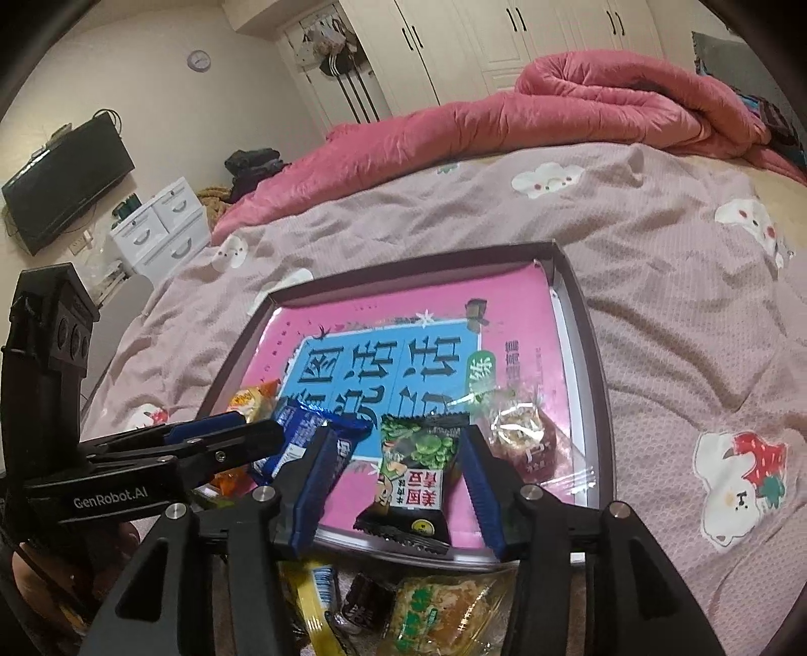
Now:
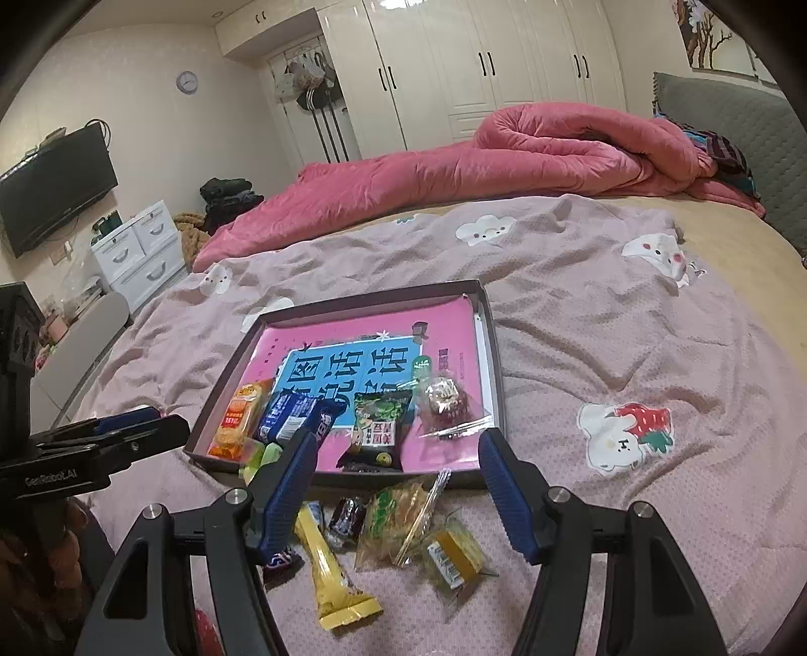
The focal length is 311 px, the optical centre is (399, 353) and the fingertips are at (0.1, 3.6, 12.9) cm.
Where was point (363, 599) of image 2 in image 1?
out of view
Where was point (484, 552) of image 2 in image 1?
out of view
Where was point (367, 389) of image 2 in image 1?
[403, 401]
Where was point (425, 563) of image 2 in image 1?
out of view
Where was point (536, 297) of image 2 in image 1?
[634, 269]
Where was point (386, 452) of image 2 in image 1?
[427, 519]
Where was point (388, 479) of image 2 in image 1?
[428, 569]
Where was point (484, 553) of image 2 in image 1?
out of view
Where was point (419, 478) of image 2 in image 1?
[477, 578]
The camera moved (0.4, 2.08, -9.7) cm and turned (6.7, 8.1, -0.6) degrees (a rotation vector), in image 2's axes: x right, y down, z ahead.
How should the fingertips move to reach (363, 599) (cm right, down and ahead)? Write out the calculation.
Same point in image 1: out of view, so can't triangulate
Estimated depth ≈ 14.9 cm
Right of the camera ≈ -2.3 cm
Down from the camera ≈ 15.5 cm
Offset = (right, down, depth) − fingertips = (-2.3, 15.5, 14.9) − (0.1, 3.6, 12.9) = (-2.4, 11.9, 2.0) cm
Between the fingers? no
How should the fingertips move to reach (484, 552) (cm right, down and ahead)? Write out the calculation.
Same point in image 1: out of view, so can't triangulate
Estimated depth ≈ 15.0 cm
Right of the camera ≈ 5.0 cm
Down from the camera ≈ 11.7 cm
Offset = (right, down, depth) − fingertips = (5.0, 11.7, 15.0) − (0.1, 3.6, 12.9) = (4.9, 8.1, 2.1) cm
Between the fingers? no
